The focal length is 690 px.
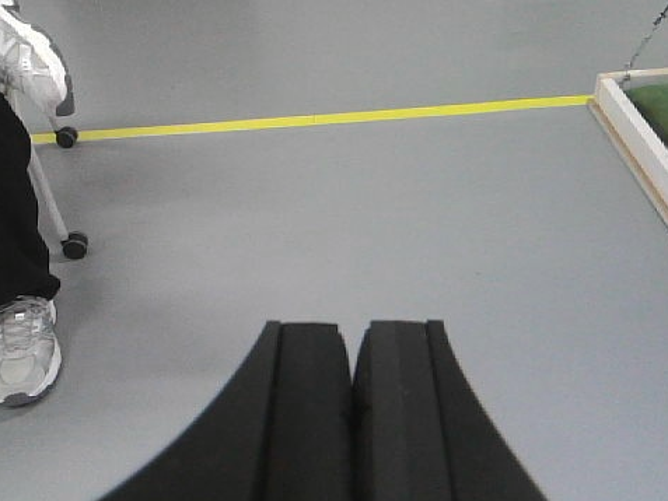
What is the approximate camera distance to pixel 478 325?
1323 millimetres

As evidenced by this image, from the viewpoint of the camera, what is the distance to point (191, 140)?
76.26 inches

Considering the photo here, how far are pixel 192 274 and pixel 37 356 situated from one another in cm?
34.7

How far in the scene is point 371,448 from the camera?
0.318ft

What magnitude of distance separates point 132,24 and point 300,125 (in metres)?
1.093

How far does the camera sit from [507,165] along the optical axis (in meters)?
1.711

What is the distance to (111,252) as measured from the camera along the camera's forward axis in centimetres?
159.1

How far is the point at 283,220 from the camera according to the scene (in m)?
1.623

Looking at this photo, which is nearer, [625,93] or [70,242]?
[70,242]

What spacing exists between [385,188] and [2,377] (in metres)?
0.897

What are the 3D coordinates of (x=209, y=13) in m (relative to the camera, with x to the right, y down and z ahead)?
(-0.484, -0.921, 2.671)

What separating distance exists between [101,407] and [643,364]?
0.944 metres

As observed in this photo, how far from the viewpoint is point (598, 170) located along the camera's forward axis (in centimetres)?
166.2

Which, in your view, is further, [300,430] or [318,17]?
[318,17]

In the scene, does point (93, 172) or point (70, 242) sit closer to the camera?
point (70, 242)

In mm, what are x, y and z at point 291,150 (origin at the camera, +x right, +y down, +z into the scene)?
(-112, -267, 1852)

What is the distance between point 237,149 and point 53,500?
1010 millimetres

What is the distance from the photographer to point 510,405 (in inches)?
46.52

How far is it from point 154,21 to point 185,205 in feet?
4.143

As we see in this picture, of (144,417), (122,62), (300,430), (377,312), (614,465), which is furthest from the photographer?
(122,62)

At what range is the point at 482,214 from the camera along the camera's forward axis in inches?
61.87

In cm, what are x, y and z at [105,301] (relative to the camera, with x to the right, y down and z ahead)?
(-46.7, 10.4, 146.7)

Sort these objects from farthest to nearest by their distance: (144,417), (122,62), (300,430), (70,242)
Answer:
(122,62), (70,242), (144,417), (300,430)
